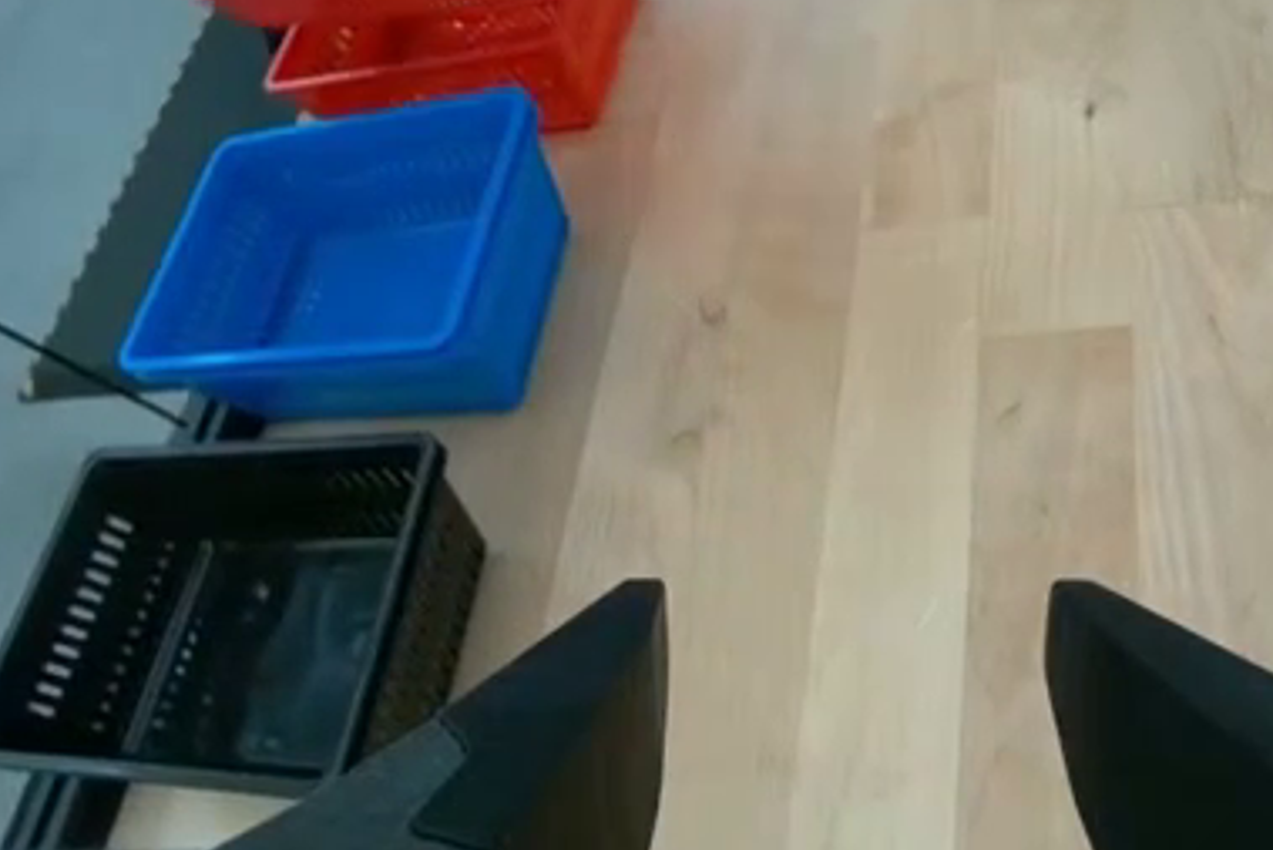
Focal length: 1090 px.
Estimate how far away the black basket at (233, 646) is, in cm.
35.8
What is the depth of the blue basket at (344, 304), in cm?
42.1
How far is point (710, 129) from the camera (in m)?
0.450
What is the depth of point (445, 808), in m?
0.063
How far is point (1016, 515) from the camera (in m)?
0.326
